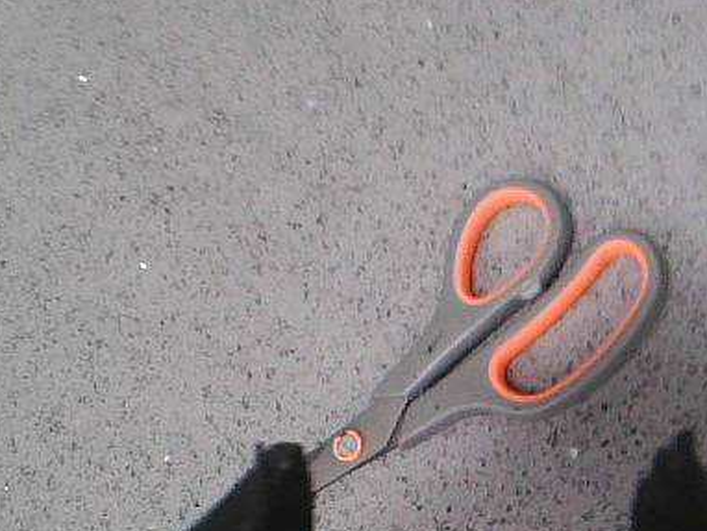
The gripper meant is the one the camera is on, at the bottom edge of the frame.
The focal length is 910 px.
> What is the fingertip distance to the scissors near (x=471, y=383), in millimetres? Return JSON.
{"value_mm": 181}
